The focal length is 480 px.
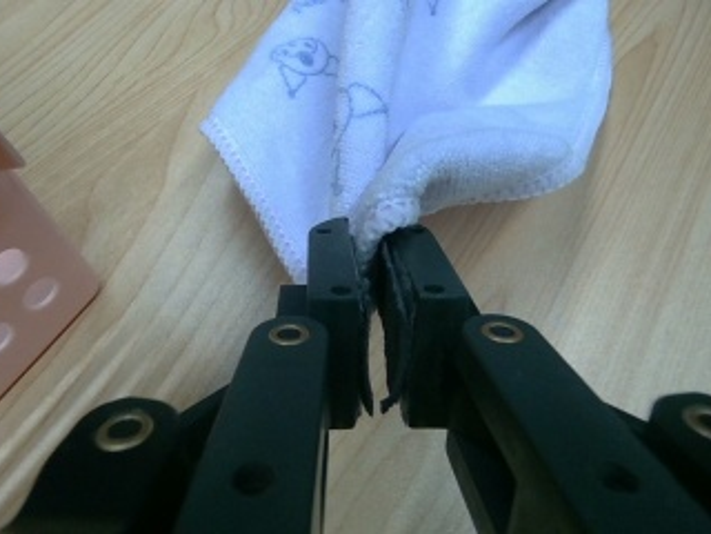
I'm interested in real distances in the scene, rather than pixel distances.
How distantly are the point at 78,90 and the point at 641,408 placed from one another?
22.2 cm

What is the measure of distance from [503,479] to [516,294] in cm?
8.8

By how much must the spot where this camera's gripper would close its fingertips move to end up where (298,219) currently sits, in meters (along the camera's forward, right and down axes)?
(0.021, -0.020, -0.015)

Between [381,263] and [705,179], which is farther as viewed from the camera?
[705,179]

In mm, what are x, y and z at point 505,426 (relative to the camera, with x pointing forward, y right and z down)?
(62, 19, 20)

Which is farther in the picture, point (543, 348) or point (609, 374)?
point (609, 374)

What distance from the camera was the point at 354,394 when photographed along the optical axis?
85mm

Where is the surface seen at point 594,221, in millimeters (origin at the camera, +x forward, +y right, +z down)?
(165, 80, -15)

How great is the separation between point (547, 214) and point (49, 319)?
0.157 metres

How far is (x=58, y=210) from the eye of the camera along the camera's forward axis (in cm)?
15.7

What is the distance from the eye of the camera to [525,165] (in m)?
0.127

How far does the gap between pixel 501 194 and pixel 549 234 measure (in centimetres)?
3.8

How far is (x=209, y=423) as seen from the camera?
0.068 m

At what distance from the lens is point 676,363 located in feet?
0.470

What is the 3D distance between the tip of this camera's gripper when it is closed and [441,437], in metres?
0.050

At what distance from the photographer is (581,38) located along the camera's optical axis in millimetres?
162

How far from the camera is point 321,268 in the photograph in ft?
0.300

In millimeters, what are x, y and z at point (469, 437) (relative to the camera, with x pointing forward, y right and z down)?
(79, 18, 27)

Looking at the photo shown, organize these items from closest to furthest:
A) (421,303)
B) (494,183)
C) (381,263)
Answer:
(421,303) < (381,263) < (494,183)

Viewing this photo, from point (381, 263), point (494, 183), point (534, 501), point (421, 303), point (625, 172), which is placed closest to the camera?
point (534, 501)

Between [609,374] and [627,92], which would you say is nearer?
[609,374]

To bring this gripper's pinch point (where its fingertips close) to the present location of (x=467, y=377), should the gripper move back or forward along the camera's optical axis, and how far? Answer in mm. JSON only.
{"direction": "back", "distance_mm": 38}

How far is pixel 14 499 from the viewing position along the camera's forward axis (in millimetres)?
117

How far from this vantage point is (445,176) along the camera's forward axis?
0.386 ft

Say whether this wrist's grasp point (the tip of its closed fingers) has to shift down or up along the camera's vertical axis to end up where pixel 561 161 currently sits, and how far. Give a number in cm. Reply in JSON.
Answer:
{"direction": "up", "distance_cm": 3.0}

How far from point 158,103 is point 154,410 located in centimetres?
15.3

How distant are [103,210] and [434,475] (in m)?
0.132
